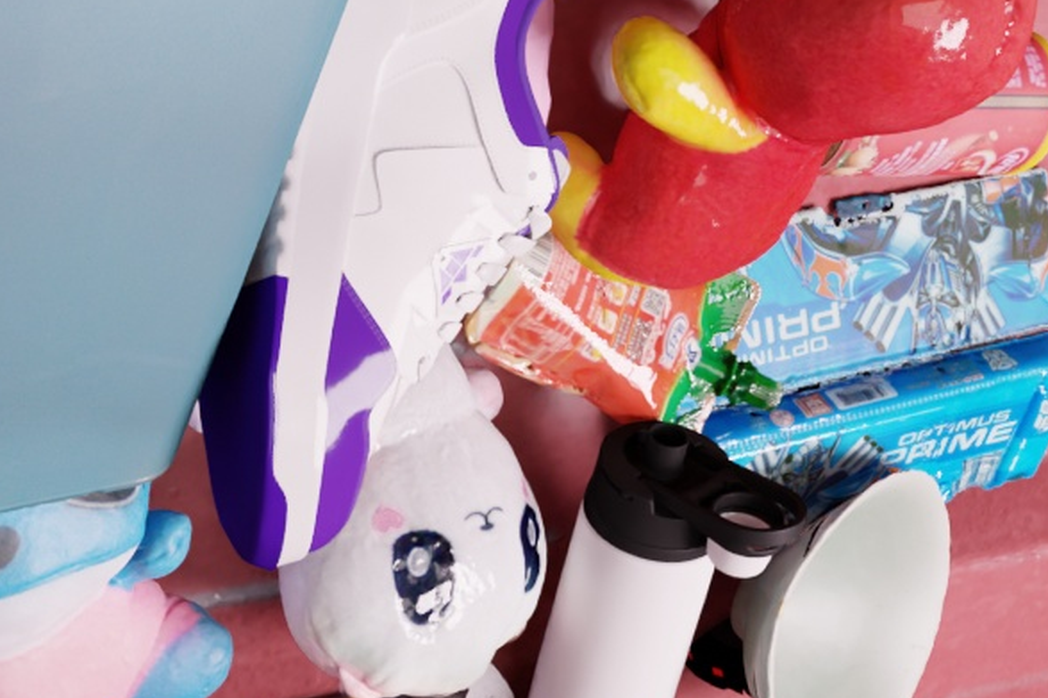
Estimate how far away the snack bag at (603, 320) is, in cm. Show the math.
Edge pixels: (463, 326), (781, 392)
True span ≈ 14.3 cm
Apparent span = √((781 − 463)² + (392 − 326)²) = 325 px
Focal length ≈ 1640 px
Depth = focal length × true span ÷ apparent span = 1640 × 14.3 ÷ 325 = 72.2 cm
